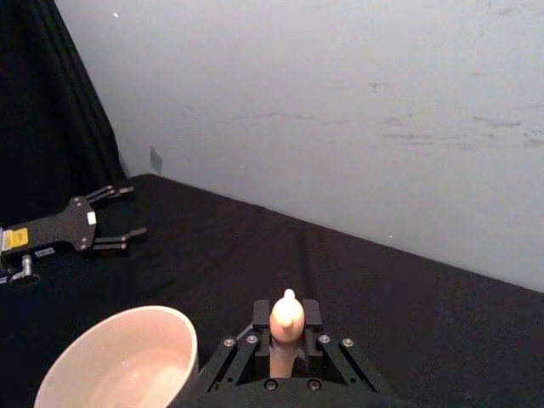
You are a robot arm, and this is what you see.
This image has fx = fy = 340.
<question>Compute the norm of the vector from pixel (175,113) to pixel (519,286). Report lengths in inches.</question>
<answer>About 25.1 inches</answer>
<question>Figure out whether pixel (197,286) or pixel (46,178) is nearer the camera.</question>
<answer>Pixel (197,286)</answer>
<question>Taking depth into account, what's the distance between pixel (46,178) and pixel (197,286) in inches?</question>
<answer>About 27.3 inches</answer>
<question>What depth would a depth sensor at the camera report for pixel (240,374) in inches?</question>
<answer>About 4.5 inches</answer>
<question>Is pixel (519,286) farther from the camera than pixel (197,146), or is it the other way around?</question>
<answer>Pixel (197,146)</answer>
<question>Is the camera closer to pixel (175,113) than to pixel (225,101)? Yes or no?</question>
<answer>No</answer>
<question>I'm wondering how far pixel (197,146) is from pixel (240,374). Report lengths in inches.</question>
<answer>About 24.4 inches</answer>
